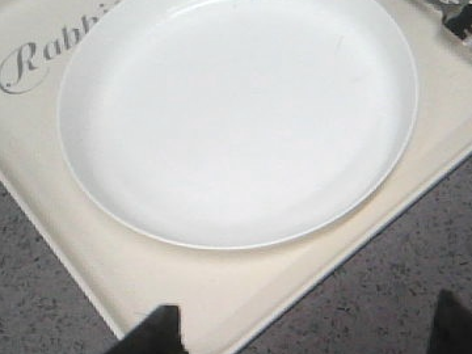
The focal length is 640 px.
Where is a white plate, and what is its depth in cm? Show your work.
Pixel: (239, 102)
Edge pixels: (58, 104), (416, 104)
Apparent size = 416 - 58 = 358 px
Actual size ≈ 18.3 cm
Distance from the camera = focal length · actual size / apparent size = 640 · 18.3 / 358 = 32.7 cm
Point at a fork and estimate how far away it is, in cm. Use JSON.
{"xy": [466, 20], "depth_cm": 34.8}
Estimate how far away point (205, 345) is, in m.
0.286
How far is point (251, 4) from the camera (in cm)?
37.8
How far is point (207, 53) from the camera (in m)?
0.364
